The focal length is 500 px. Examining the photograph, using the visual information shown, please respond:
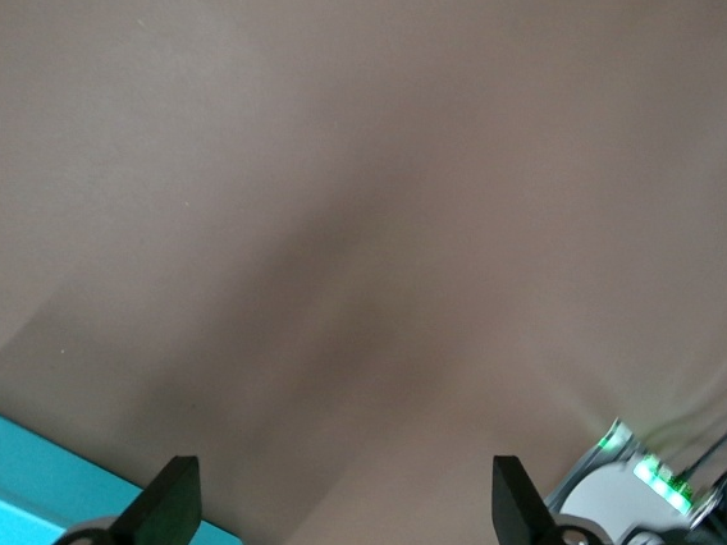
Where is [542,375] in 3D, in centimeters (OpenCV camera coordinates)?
(21.4, 12.3, 58.4)

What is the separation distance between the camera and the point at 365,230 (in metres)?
0.484

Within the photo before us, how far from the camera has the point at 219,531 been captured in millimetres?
506

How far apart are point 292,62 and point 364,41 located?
0.068m

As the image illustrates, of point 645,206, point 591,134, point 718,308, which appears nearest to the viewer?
point 591,134

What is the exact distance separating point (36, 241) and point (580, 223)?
53.2cm

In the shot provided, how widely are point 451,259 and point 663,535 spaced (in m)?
0.391

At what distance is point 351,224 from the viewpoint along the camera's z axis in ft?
1.572

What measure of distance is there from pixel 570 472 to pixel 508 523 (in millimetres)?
592

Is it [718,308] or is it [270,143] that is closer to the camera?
[270,143]

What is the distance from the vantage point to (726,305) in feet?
2.123

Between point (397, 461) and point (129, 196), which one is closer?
point (129, 196)

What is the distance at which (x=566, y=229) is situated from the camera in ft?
1.801

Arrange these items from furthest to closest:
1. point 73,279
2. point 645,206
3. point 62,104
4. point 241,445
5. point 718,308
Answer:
point 718,308, point 645,206, point 241,445, point 73,279, point 62,104

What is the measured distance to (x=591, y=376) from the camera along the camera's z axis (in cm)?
60.7

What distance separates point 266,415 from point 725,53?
0.651m

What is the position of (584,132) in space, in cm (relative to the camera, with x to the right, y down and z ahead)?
(23.9, -15.2, 52.8)

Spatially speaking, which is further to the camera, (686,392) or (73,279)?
(686,392)

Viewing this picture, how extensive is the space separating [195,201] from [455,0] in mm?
302

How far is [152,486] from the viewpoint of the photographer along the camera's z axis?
0.431 ft

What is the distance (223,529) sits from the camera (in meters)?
0.514

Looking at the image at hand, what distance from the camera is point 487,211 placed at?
51.6 centimetres

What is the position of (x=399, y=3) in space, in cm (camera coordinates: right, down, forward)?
(3.3, -24.3, 44.7)
